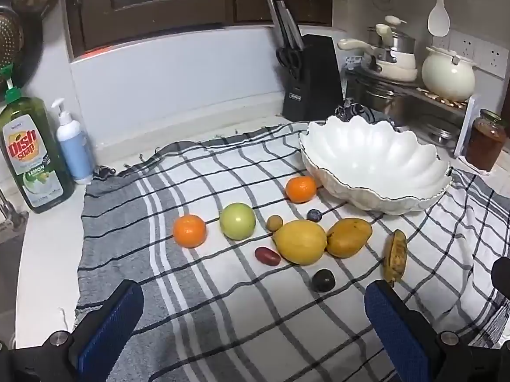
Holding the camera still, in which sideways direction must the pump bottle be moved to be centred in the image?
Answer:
right
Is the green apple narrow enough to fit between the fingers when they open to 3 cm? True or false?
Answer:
false
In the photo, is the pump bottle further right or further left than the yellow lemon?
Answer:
left
